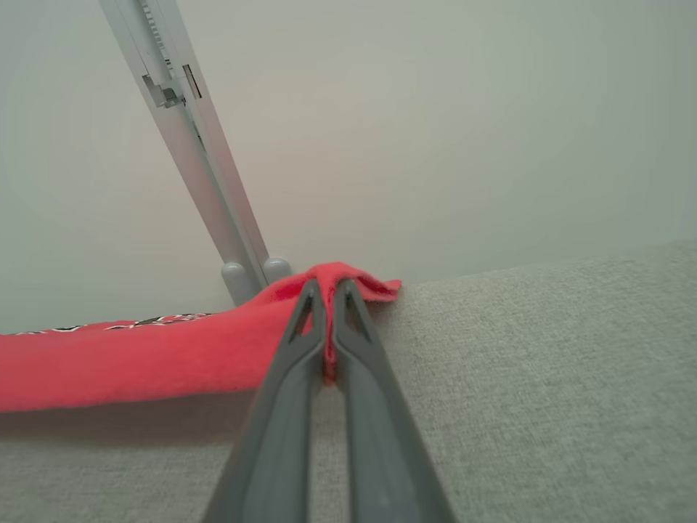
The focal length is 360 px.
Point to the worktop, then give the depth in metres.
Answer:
(577, 349), 0.180 metres

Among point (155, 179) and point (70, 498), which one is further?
point (155, 179)

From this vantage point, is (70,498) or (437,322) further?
(437,322)

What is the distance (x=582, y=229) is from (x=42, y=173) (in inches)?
28.91

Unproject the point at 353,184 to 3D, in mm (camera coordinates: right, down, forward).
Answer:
(6, -97, 459)

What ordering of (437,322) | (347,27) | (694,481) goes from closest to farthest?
(694,481) → (437,322) → (347,27)

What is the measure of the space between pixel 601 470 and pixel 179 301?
570mm

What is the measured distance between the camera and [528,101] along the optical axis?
41.5 cm

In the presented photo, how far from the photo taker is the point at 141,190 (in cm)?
45.5

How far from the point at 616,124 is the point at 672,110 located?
6.5cm

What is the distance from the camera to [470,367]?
0.591 feet

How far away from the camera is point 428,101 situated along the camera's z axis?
40.7 centimetres

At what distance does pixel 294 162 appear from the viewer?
0.44 metres

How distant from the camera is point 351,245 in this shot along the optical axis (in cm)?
51.2

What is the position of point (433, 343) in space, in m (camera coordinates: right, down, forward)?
(0.045, 0.044, 0.199)

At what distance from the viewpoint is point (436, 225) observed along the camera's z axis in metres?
0.50

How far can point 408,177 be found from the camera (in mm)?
458
